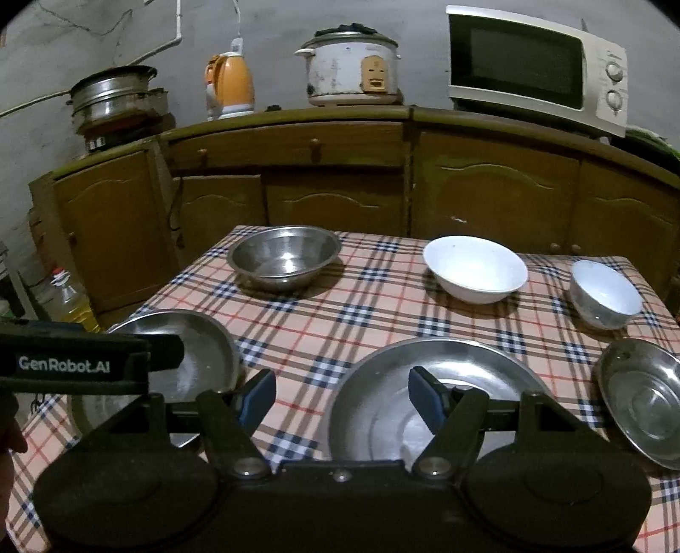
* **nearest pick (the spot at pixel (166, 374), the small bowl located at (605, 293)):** the spot at pixel (166, 374)
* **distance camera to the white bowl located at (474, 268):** 45.4 centimeters
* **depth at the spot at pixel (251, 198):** 81.8 centimeters
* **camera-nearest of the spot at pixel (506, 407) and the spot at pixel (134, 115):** the spot at pixel (506, 407)
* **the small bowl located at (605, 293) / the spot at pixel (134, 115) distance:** 134.2 centimeters
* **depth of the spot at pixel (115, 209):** 83.7 centimeters
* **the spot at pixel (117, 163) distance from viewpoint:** 76.6 centimeters
